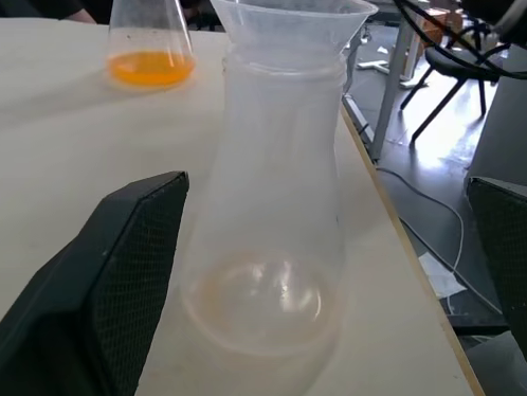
Query: Looking at a transparency of this image from the side where it reads correctly, is the orange liquid to the right or left?
[1] right [2] left
Result: [2] left
Query: Which way should the camera pan to bring the orange liquid to the middle of the frame: left or right?
[1] right [2] left
Result: [2] left
